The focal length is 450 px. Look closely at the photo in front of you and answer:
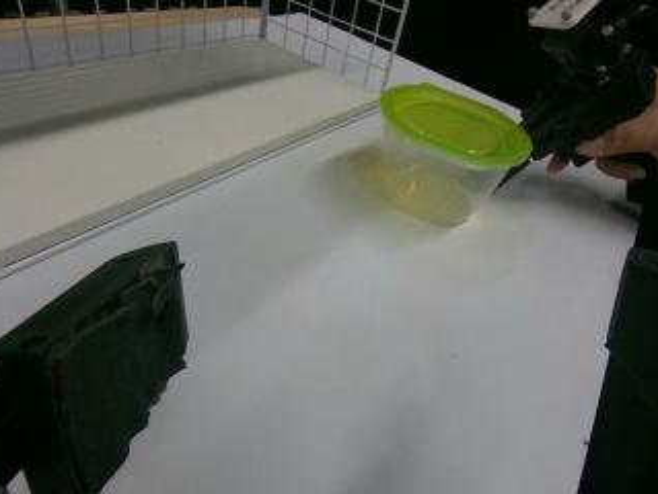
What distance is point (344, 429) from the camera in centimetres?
17.9

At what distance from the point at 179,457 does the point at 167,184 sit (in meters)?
0.15

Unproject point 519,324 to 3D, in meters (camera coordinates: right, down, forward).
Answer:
(0.107, 0.043, 0.244)

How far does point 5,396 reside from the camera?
6.0cm

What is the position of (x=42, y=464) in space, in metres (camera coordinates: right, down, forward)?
(-0.039, 0.030, 0.063)

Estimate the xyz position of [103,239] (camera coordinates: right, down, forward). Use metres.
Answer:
(-0.113, -0.004, 0.232)

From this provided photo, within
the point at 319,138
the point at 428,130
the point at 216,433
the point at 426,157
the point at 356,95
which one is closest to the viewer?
the point at 216,433

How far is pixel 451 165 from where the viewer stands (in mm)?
277

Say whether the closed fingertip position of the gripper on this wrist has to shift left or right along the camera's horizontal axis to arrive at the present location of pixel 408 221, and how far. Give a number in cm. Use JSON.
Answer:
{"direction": "right", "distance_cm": 3.7}

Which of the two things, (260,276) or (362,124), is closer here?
(260,276)

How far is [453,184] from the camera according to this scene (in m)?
0.28

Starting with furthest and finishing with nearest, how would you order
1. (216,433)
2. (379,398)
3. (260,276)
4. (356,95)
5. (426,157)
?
(356,95), (426,157), (260,276), (379,398), (216,433)

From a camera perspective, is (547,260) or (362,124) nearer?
(547,260)

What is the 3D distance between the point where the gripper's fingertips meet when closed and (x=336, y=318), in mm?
115

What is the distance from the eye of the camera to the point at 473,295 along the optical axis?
0.840ft

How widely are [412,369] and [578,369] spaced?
95 millimetres

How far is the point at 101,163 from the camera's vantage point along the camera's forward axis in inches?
10.14

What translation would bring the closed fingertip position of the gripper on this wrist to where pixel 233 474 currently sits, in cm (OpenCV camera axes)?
(-5.0, 7.3, 4.6)

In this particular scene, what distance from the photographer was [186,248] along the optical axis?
23.9 cm

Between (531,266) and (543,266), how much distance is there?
0.034 feet

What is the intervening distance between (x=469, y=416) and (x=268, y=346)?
9.5cm

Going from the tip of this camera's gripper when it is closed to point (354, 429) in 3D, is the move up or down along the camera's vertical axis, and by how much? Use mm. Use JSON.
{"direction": "down", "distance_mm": 66}

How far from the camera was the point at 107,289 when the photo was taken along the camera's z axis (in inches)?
2.90

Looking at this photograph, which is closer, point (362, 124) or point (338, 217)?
point (338, 217)

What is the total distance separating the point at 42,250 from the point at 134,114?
0.422 ft

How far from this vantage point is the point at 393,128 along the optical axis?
283 mm

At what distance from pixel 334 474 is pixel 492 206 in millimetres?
242
